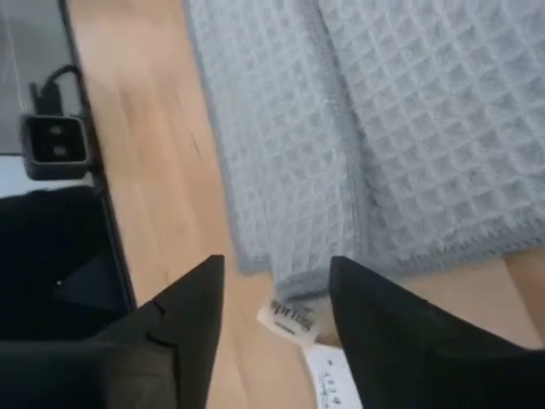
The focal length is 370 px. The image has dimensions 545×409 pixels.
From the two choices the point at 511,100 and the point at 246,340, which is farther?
the point at 246,340

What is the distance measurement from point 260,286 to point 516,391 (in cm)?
13.7

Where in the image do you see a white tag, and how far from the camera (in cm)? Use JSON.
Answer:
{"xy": [288, 322], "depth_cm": 16.5}

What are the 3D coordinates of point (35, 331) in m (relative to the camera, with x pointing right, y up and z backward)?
(-0.462, -0.247, -0.682)

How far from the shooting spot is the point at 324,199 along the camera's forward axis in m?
0.146

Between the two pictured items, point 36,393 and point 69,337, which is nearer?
point 36,393

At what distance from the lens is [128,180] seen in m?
0.268

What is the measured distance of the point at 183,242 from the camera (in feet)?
0.730

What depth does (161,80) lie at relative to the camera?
0.225 meters

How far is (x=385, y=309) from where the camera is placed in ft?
0.251

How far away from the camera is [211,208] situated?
199 millimetres

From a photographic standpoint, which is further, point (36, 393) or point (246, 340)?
point (246, 340)

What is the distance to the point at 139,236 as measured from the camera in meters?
0.263

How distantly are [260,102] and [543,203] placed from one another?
0.111m

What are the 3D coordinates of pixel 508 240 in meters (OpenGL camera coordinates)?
(0.065, -0.010, -0.105)

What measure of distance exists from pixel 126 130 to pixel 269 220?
15.6cm

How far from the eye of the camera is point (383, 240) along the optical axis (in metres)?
0.131

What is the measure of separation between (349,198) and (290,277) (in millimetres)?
44
